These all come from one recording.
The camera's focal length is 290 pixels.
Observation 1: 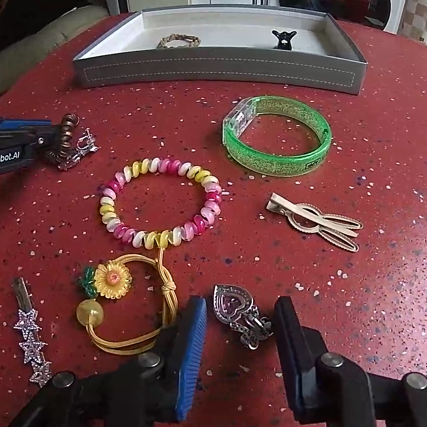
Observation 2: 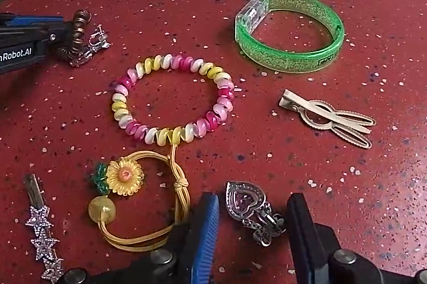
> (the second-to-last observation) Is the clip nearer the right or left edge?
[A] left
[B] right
B
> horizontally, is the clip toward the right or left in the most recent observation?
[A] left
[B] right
B
